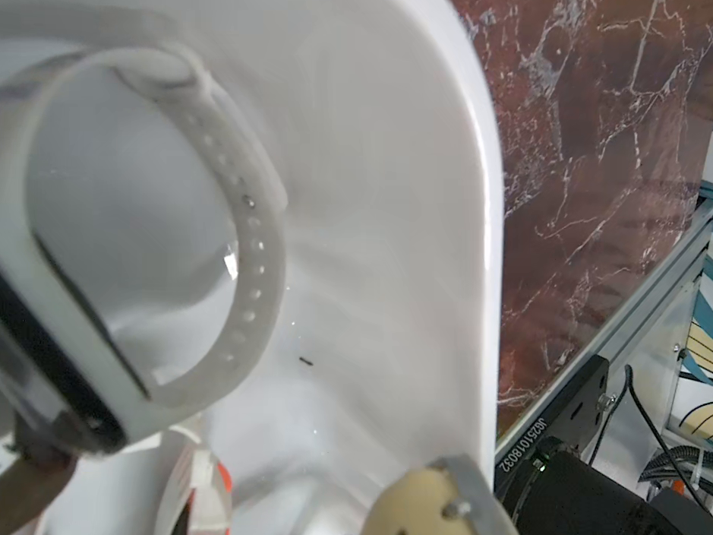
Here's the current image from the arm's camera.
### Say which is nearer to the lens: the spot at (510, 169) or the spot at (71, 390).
The spot at (71, 390)

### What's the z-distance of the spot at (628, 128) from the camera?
27.7 cm

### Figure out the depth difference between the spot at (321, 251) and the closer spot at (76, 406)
5.1 cm

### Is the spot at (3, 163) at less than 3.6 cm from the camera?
No

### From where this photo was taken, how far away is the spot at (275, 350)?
14.8 cm

